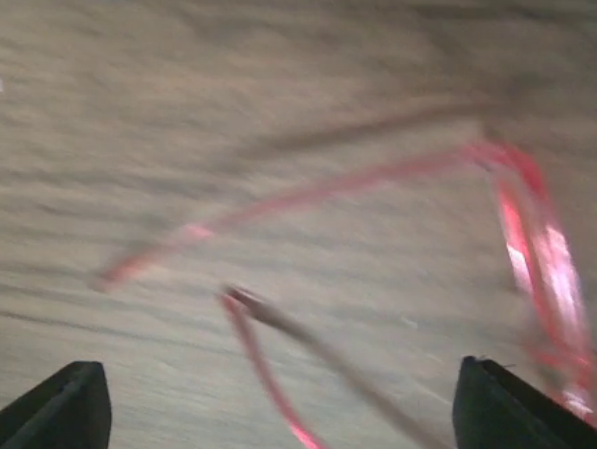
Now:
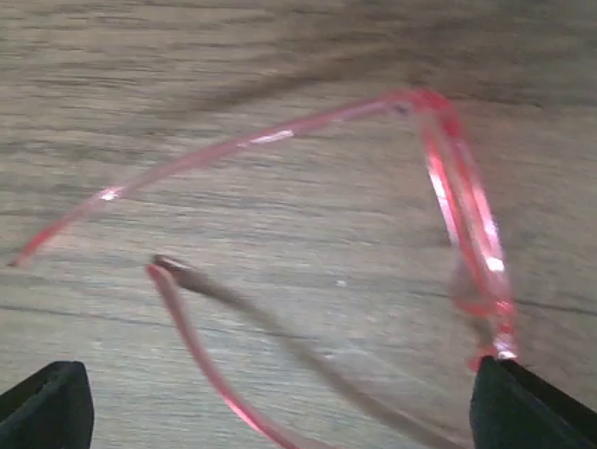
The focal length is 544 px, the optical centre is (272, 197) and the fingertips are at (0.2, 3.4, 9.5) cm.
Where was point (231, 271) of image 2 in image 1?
[302, 306]
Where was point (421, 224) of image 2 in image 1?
[493, 271]
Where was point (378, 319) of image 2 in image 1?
[444, 360]
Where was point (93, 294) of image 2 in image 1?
[168, 319]
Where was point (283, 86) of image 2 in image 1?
[363, 133]
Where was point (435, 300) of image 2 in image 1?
[504, 345]
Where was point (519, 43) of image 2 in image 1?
out of view
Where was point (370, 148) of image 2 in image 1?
[444, 196]
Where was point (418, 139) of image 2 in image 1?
[492, 191]
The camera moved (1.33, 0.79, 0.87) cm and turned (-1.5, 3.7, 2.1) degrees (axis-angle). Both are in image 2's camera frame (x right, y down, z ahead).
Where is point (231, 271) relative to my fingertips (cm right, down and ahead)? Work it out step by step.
Match in image 1: (302, 306)
Lens distortion: small
With the camera's turn undone = (302, 306) rotated by (1.5, -3.7, -2.1) degrees = (270, 291)
Parallax in x = 270 - 231 = 39 px
Pixels from centre = 270 - 272 = -2 px
Depth = (focal length * move right - pixels from centre * move ahead) / parallax = (544 * 1.33 - (-2) * 0.87) / 39 = (723.52 - (-1.74)) / 39 = 725.26 / 39 = 18.6 cm
Right of the camera = (x - centre x) * depth / focal length = (231 - 272) * 18.6 / 544 = -1.4 cm
Down from the camera = (y - centre y) * depth / focal length = (271 - 197) * 18.6 / 544 = 2.5 cm
Offset = (right, down, depth) - fingertips = (-1.4, 2.5, 18.6) - (0.2, 3.4, 9.5) = (-1.6, -0.9, 9.1) cm
Between the fingers? no
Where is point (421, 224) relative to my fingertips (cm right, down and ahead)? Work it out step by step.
Match in image 1: (493, 271)
Lens distortion: small
With the camera's turn undone = (493, 271) rotated by (1.5, -3.7, -2.1) degrees = (455, 248)
Parallax in x = 455 - 421 = 34 px
Pixels from centre = 455 - 272 = 183 px
Depth = (focal length * move right - pixels from centre * move ahead) / parallax = (544 * 1.33 - 183 * 0.87) / 34 = (723.52 - 159.21) / 34 = 564.31 / 34 = 16.6 cm
Right of the camera = (x - centre x) * depth / focal length = (421 - 272) * 16.6 / 544 = 4.5 cm
Down from the camera = (y - centre y) * depth / focal length = (224 - 197) * 16.6 / 544 = 0.8 cm
Offset = (right, down, depth) - fingertips = (4.5, 0.8, 16.6) - (0.2, 3.4, 9.5) = (4.3, -2.6, 7.1) cm
Between the fingers? no
